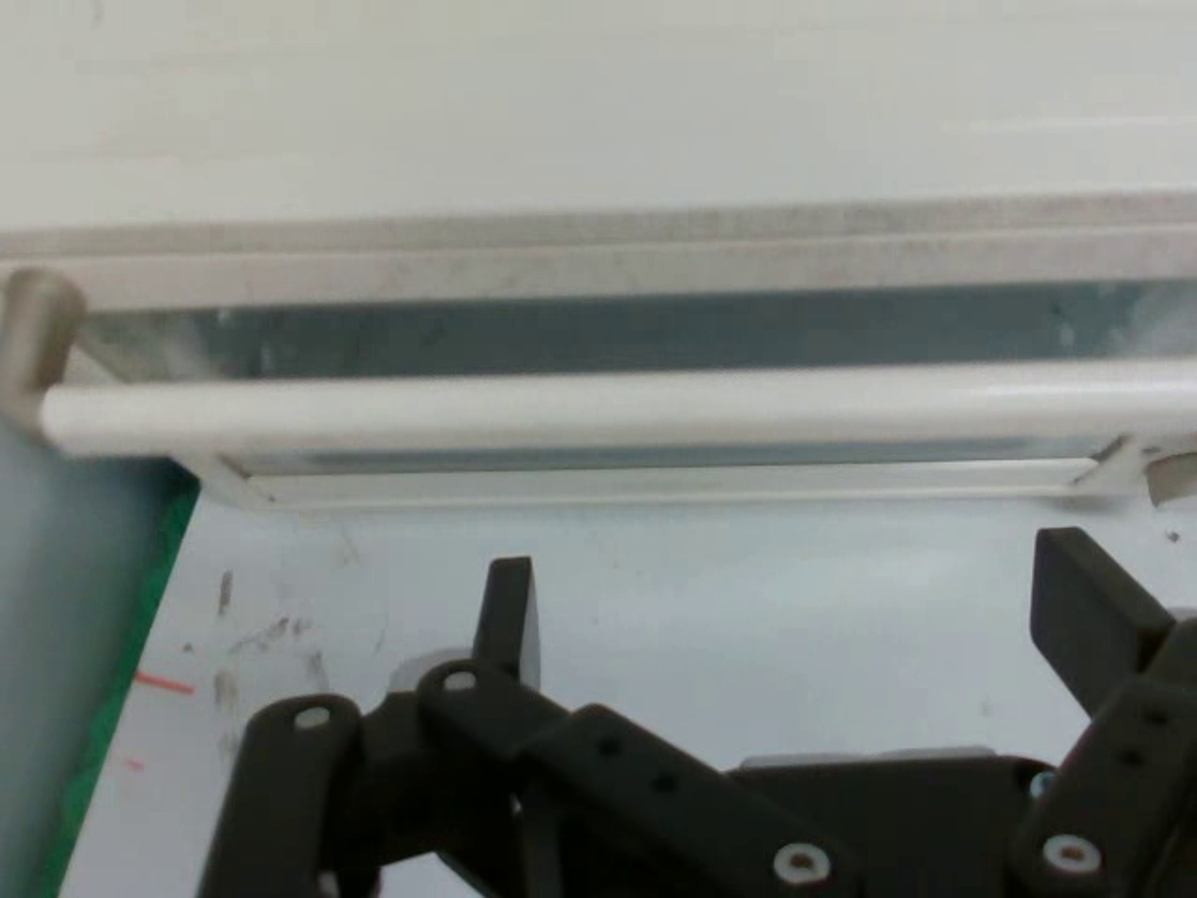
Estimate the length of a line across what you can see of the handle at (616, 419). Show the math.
True span: about 2.1 cm
Opposite edges: (615, 375), (617, 448)
Apparent span = sqrt((617 - 615)^2 + (448 - 375)^2) = 73 px
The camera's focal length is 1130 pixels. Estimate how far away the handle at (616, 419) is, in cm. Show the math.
Depth = focal length * true span / apparent span = 1130 * 2.1 / 73 = 32.5 cm
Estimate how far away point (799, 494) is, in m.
0.583
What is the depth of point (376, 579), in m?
0.621
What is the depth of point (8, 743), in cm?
58.2
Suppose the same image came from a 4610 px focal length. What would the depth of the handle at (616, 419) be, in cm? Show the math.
Depth = focal length * true span / apparent span = 4610 * 2.1 / 73 = 132.6 cm
